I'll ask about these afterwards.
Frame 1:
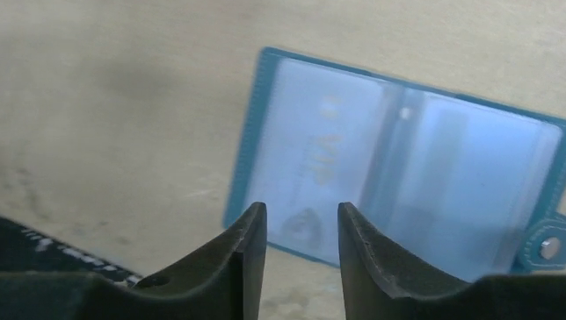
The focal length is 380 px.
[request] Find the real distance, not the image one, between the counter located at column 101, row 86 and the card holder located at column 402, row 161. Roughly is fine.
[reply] 18 centimetres
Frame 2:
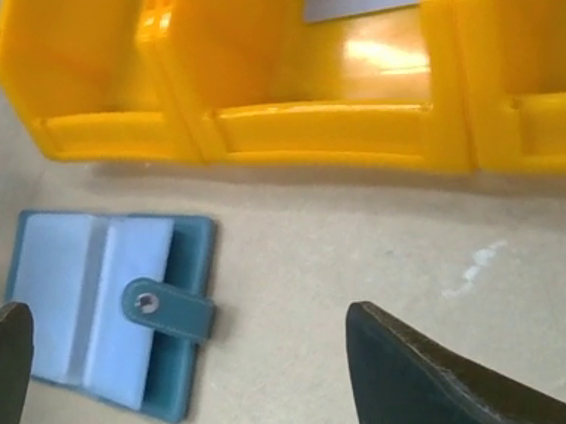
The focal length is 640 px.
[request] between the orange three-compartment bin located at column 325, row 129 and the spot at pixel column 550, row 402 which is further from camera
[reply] the orange three-compartment bin located at column 325, row 129
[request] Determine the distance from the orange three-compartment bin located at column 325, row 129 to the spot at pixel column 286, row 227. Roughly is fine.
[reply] 6 centimetres
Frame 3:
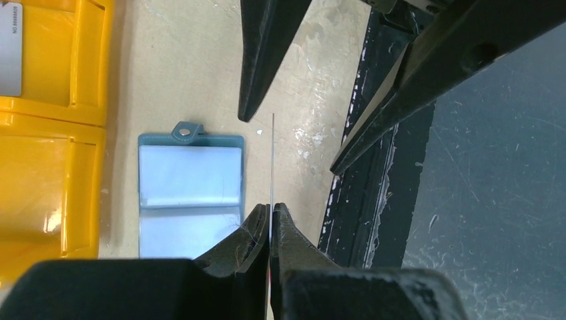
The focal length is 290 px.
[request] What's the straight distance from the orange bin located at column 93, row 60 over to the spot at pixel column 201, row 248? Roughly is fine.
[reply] 20 centimetres
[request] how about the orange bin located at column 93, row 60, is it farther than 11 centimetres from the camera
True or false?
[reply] true
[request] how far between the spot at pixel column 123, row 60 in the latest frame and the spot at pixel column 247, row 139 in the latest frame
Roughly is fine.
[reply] 15 centimetres
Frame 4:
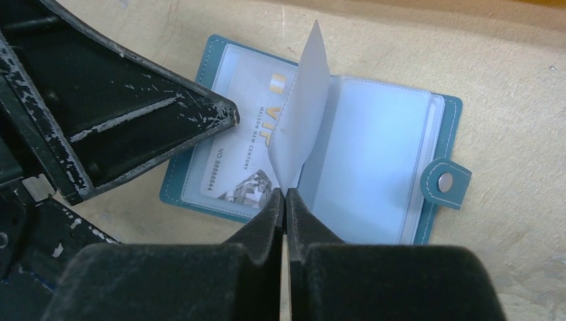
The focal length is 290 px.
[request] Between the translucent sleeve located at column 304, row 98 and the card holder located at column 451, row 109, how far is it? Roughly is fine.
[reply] 9 centimetres
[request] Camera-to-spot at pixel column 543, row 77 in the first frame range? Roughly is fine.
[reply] 17 centimetres
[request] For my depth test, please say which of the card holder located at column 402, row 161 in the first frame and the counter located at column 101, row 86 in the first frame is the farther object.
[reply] the counter
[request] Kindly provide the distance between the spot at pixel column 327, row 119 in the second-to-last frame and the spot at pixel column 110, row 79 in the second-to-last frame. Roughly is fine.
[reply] 23 centimetres
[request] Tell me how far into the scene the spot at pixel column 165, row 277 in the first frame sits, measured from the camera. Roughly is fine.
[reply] 8 centimetres
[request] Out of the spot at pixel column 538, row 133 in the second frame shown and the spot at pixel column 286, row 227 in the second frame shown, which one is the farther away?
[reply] the spot at pixel column 286, row 227 in the second frame shown
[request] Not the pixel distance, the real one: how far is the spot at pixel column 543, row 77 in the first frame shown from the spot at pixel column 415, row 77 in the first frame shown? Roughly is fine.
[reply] 6 centimetres
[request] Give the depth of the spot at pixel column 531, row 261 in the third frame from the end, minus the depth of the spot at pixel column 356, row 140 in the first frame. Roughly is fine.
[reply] 6 centimetres
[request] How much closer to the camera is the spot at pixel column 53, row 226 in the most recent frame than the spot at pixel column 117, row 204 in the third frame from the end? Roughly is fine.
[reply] 12 centimetres
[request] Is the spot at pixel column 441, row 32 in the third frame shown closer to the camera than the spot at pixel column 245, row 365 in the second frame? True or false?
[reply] true
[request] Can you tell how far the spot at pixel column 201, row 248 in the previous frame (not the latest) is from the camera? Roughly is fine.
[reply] 29 centimetres
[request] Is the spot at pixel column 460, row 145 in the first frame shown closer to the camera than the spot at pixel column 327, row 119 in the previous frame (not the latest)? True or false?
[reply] true
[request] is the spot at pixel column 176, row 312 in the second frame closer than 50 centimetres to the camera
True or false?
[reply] true
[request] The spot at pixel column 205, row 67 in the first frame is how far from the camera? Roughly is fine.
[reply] 22 centimetres
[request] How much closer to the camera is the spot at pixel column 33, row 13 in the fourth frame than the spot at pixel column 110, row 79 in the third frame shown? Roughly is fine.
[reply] 18 centimetres
